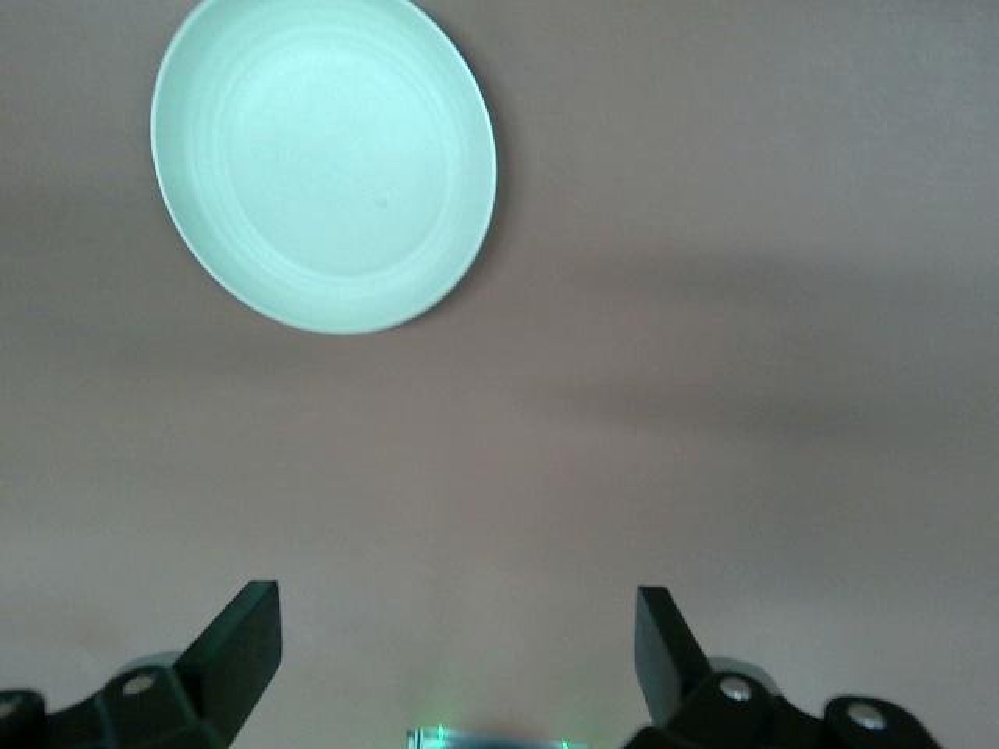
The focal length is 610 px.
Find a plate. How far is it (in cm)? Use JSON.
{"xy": [323, 147], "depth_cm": 40.1}
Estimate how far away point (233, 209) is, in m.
0.415
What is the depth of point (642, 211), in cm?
41.4
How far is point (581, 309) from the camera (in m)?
0.441
